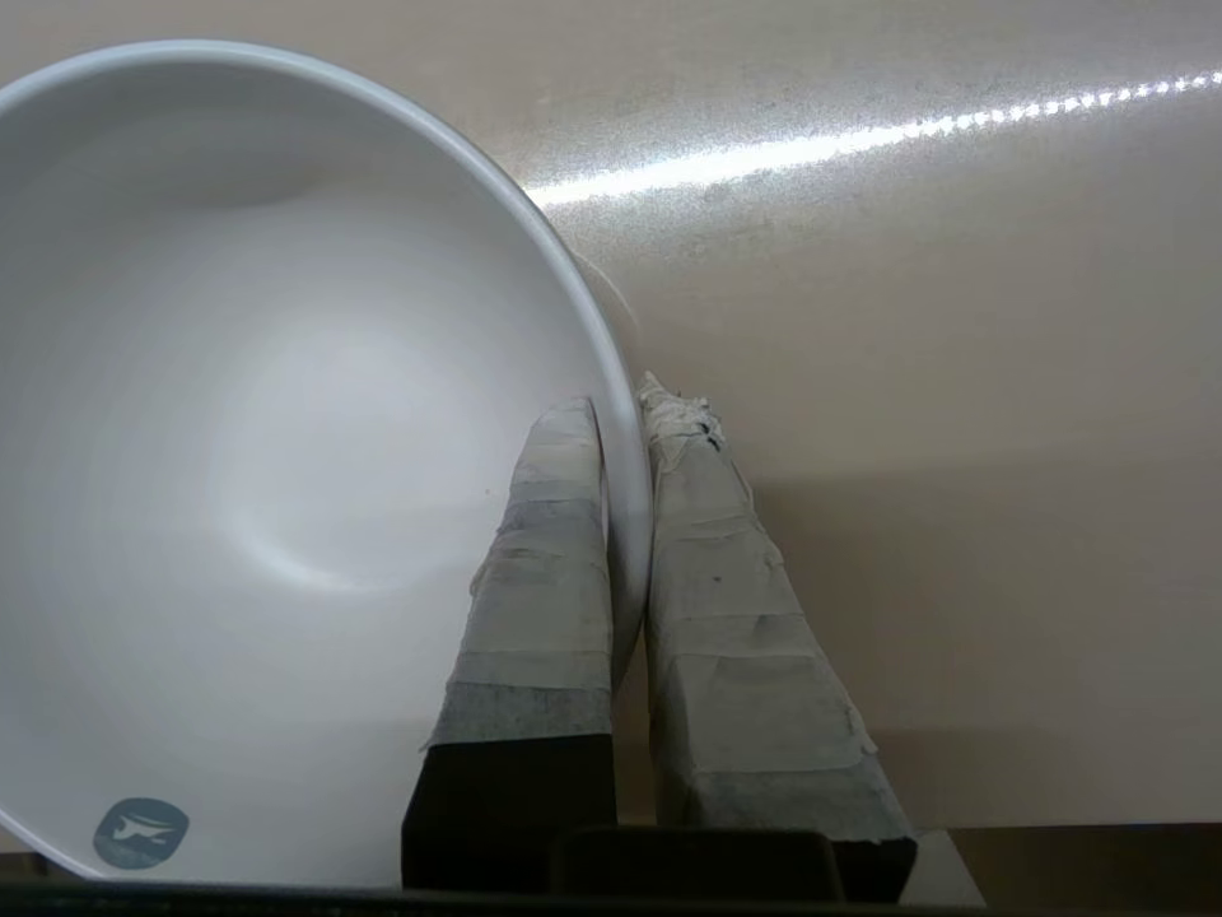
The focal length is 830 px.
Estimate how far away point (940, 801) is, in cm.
15.7
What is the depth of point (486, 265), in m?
0.137
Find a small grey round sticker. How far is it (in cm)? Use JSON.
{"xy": [144, 825], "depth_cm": 13.6}
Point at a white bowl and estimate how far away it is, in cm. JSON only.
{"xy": [211, 329], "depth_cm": 15.5}
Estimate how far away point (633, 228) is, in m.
0.150
